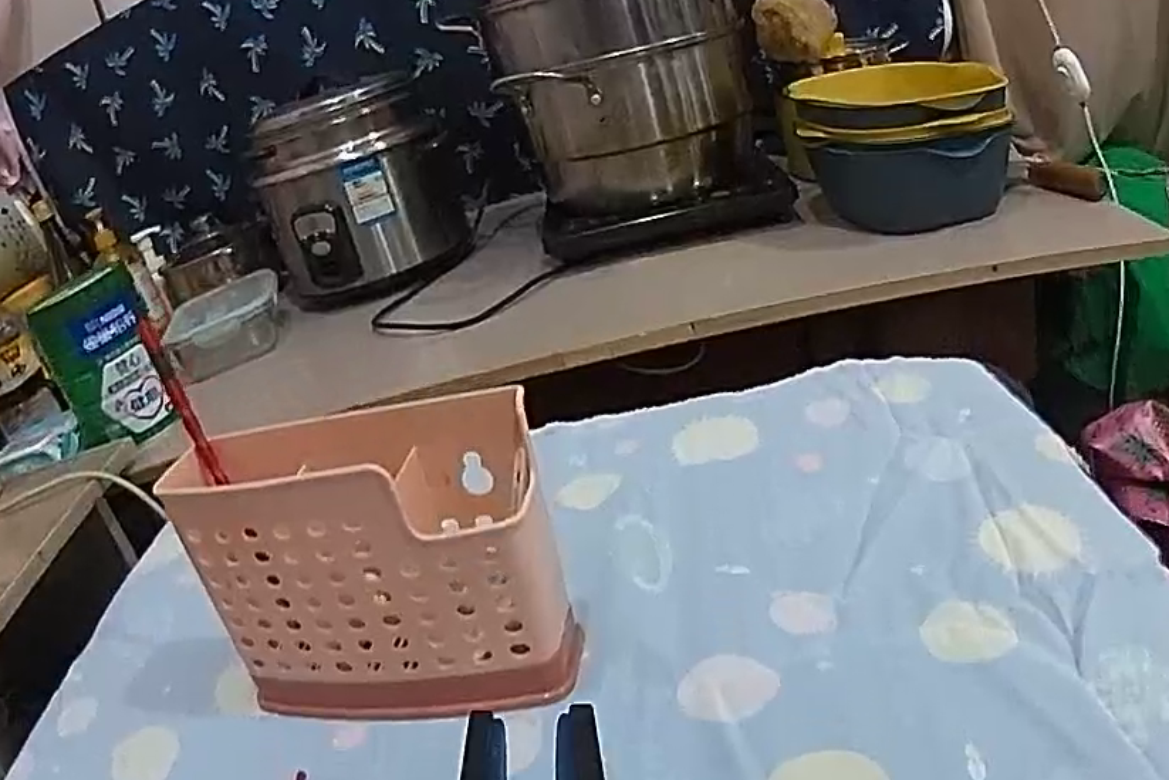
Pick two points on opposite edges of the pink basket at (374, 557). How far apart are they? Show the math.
Real size ≈ 15.7 cm
Edge pixels: (343, 415), (395, 717)
Size in the image = √((395 − 343)² + (717 − 415)²) = 306 px
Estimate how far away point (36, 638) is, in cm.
79.3
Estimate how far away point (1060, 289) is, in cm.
81.7
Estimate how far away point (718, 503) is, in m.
0.533
